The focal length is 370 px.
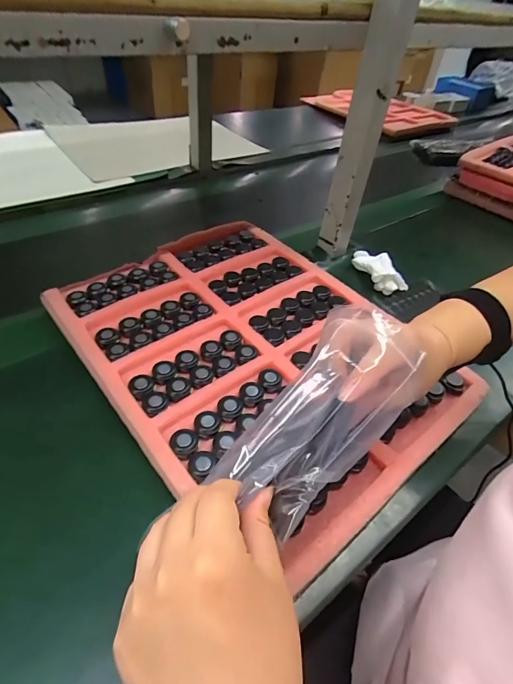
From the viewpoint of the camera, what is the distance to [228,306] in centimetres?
53.4

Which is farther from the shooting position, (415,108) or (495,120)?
(495,120)

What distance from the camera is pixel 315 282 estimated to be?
595 millimetres

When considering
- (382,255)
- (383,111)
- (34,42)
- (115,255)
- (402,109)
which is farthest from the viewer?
(402,109)

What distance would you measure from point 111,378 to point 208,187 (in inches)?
24.40

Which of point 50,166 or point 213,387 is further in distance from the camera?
point 50,166

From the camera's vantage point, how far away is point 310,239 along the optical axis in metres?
0.771

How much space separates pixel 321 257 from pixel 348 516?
474mm

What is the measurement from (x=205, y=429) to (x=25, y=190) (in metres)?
0.806

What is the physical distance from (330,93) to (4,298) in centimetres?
147.8

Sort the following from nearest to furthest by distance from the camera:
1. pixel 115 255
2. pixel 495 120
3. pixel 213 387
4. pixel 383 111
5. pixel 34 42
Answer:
pixel 34 42, pixel 213 387, pixel 383 111, pixel 115 255, pixel 495 120

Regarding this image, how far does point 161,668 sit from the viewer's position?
157 mm

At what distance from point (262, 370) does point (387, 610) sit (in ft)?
0.900

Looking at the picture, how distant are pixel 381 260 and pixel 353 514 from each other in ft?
1.502

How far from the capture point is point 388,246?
789 millimetres

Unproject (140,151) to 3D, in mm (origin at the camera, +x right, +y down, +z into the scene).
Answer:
(-302, -495, 964)

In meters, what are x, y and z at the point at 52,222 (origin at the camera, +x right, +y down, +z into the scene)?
(-0.415, -0.242, 0.755)

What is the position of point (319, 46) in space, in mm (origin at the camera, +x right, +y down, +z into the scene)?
(77, -361, 454)

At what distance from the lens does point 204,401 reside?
0.426 m

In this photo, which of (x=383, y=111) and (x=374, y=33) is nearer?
(x=374, y=33)

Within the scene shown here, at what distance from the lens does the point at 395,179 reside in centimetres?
104.6

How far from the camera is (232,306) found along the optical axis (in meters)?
0.534

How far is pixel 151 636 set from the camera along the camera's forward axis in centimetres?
16.0
